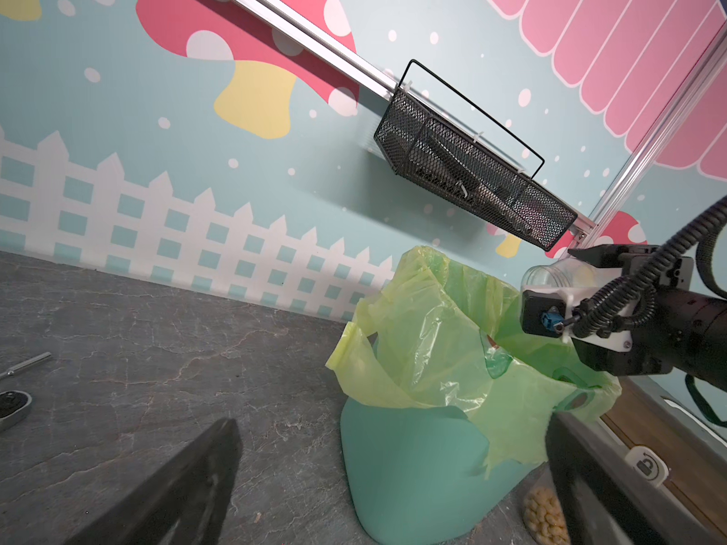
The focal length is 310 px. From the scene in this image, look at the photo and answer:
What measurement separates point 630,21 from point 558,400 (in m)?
0.779

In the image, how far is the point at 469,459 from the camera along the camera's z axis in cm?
26.8

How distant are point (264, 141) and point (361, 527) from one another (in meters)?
0.513

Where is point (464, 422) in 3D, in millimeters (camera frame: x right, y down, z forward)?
(85, 117, 250)

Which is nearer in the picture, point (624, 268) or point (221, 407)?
point (624, 268)

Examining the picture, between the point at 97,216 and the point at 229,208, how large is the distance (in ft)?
0.585

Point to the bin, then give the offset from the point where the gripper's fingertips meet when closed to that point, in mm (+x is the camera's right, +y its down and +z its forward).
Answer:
(402, 477), offset (31, 138, 202)

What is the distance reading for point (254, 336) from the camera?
1.683 ft

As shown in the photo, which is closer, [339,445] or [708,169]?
[339,445]

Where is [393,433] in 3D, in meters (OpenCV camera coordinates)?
(0.032, 0.148, 0.302)

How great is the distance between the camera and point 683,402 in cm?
56.8

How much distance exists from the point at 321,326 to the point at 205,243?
24.9 centimetres

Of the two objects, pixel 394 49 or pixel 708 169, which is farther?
pixel 708 169

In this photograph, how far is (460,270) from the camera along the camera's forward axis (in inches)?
16.47

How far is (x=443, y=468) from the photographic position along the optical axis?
0.276 m

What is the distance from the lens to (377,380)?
25.8 centimetres

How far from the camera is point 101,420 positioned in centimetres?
32.7

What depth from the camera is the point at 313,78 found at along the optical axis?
1.573 feet
